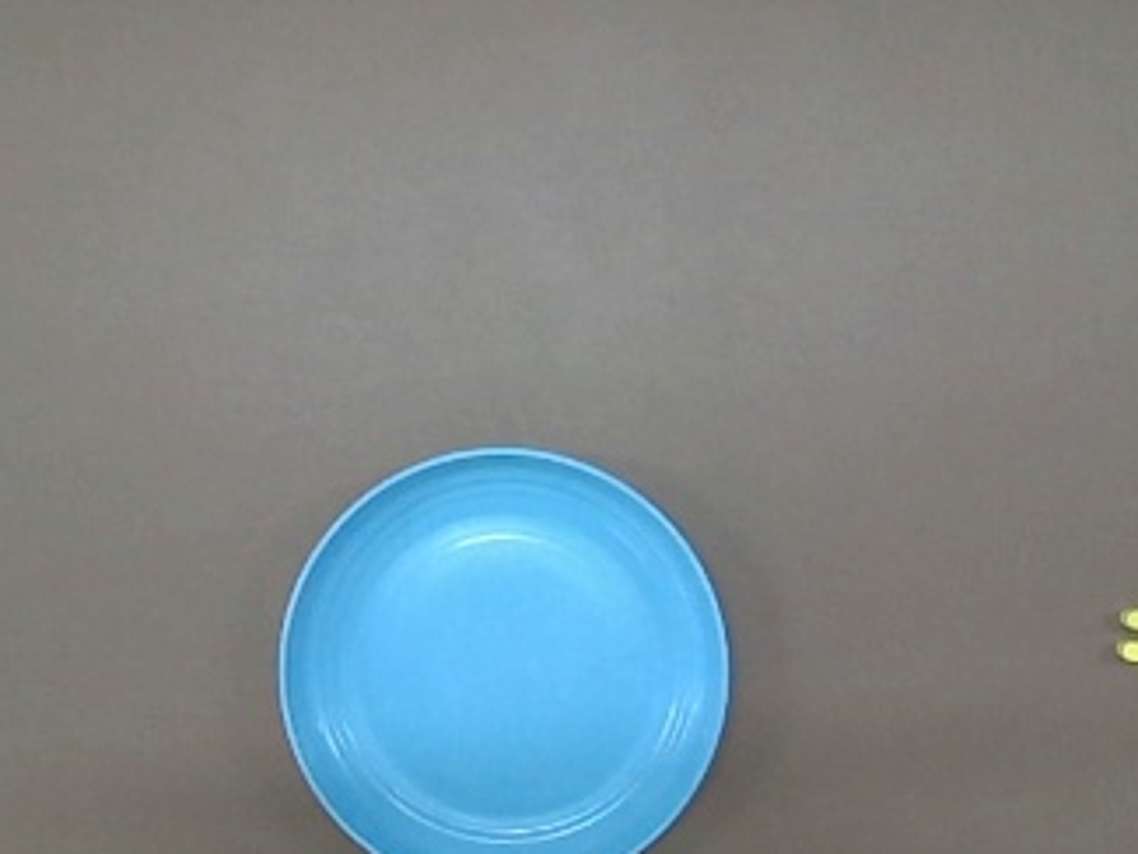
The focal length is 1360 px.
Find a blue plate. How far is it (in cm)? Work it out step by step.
Pixel: (502, 642)
Endpoints: (281, 672), (726, 672)
Apparent size = 726 − 281 = 445 px
True size ≈ 19.6 cm
Distance from the camera = focal length × true size / apparent size = 1360 × 19.6 / 445 = 59.9 cm
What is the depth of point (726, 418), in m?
0.617
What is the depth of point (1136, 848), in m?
0.610
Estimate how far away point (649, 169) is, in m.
0.617
